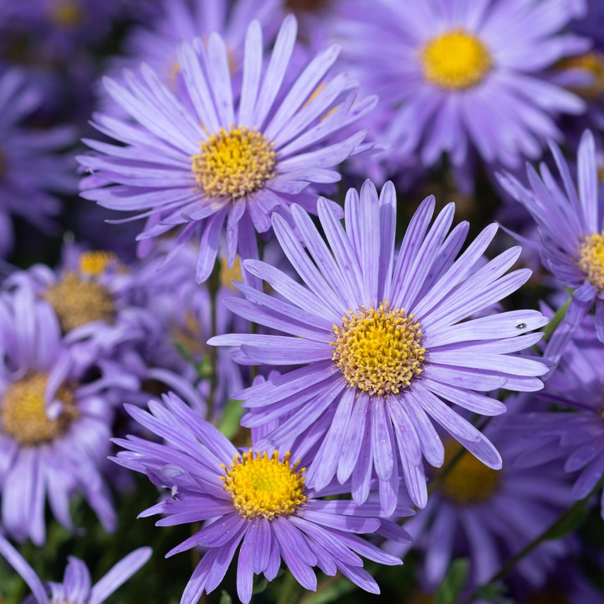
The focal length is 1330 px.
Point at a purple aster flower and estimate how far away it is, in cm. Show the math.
Position in the image: (382, 340)
Endpoints: (307, 478), (452, 204)
Size in pixels = √((452 − 307)² + (478 − 204)²) = 310 px
Physical size ≈ 4.2 cm
Distance from the camera = focal length × physical size ÷ size in pixels = 1330 × 4.2 ÷ 310 = 18.0 cm
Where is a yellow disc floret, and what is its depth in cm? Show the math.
Position in the image: (378, 350)
Endpoints: (334, 325), (420, 373)
Size in pixels = √((420 − 334)² + (373 − 325)²) = 98 px
Physical size ≈ 1.4 cm
Distance from the camera = focal length × physical size ÷ size in pixels = 1330 × 1.4 ÷ 98 = 19.0 cm
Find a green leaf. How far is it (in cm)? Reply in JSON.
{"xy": [568, 524], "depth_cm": 20.2}
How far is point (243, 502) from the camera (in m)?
0.178
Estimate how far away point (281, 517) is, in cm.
17.8
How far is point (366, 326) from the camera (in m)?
0.185
